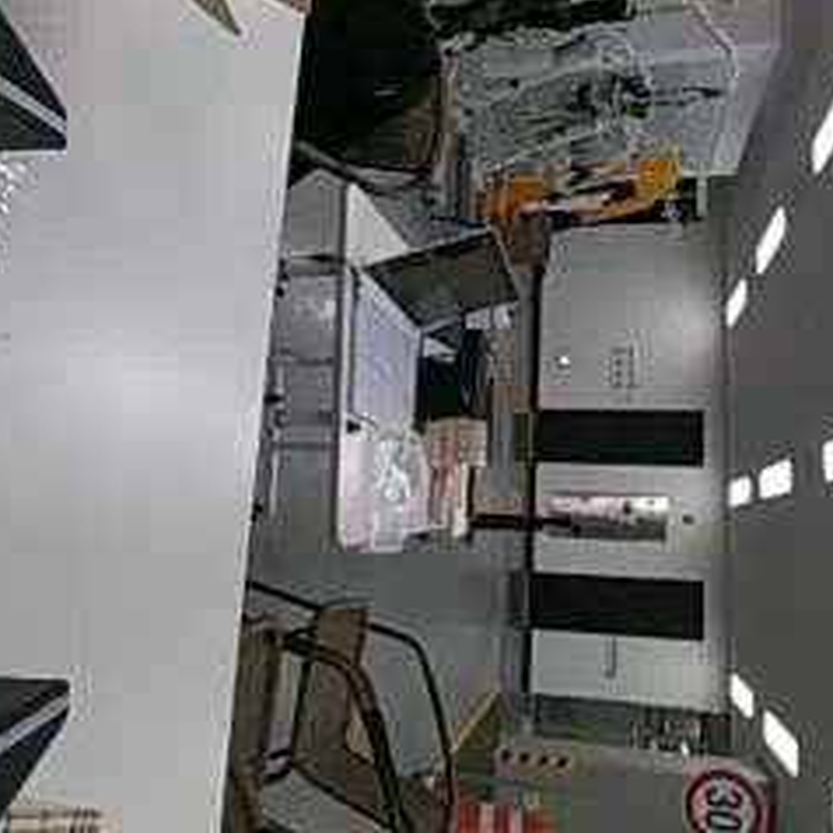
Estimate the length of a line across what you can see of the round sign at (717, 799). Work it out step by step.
Actual size ≈ 44.0 cm
Endpoints: (684, 799), (764, 799)
Size in pixels = 764 − 684 = 80 px
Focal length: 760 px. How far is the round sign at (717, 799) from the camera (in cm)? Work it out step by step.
Depth = focal length × actual size / size in pixels = 760 × 44.0 / 80 = 418.0 cm
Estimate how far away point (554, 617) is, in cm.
968.2
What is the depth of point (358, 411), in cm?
125.8
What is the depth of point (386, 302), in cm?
139.3
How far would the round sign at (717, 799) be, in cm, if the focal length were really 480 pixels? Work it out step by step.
Depth = focal length × actual size / size in pixels = 480 × 44.0 / 80 = 264.0 cm
